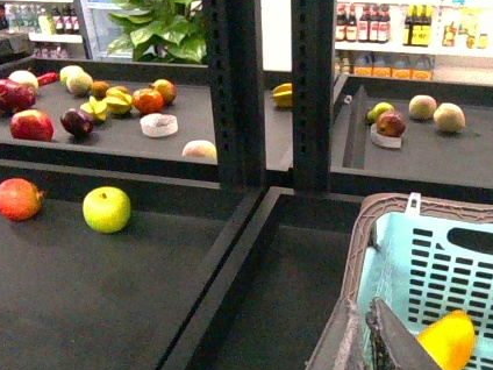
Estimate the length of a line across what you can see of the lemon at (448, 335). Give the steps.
Actual size: about 5.6 cm
Edges: (437, 322), (469, 359)
Apparent size = sqrt((469 - 437)^2 + (359 - 322)^2) = 49 px
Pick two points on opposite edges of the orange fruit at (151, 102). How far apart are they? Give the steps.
Actual size: about 8.8 cm
Edges: (133, 102), (163, 102)
Apparent size = 163 - 133 = 30 px
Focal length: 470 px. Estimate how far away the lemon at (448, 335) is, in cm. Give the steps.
Distance from the camera = focal length * actual size / apparent size = 470 * 5.6 / 49 = 53.7 cm
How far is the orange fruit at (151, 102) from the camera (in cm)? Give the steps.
Distance from the camera = focal length * actual size / apparent size = 470 * 8.8 / 30 = 137.9 cm
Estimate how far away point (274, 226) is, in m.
0.846
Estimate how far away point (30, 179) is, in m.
0.938
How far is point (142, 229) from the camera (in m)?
0.864
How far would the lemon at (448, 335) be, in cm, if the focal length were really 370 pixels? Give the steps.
Distance from the camera = focal length * actual size / apparent size = 370 * 5.6 / 49 = 42.3 cm
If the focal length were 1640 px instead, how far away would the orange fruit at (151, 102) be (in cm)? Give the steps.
Distance from the camera = focal length * actual size / apparent size = 1640 * 8.8 / 30 = 481.1 cm
